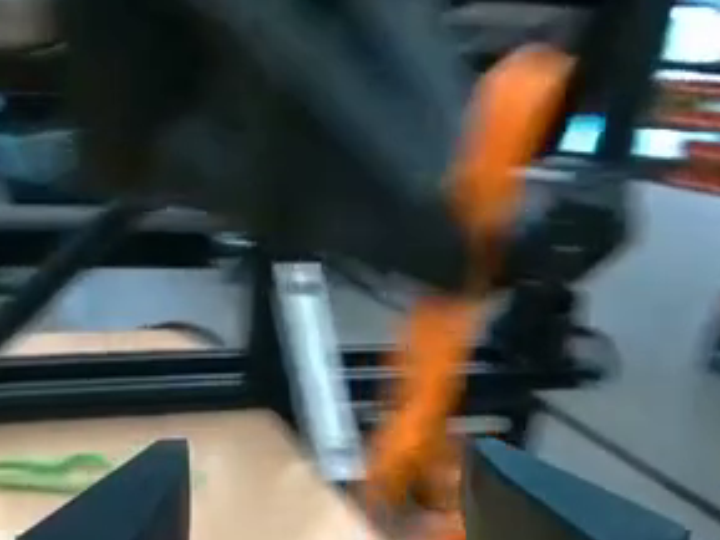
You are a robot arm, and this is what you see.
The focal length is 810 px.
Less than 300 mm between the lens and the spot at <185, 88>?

yes

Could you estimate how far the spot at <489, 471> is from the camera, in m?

about 0.098 m

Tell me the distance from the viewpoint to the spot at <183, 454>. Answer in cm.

about 9.7 cm

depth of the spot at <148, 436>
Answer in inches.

about 19.4 in

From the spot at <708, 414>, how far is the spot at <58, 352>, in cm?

about 283.8 cm

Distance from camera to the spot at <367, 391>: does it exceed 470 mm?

yes

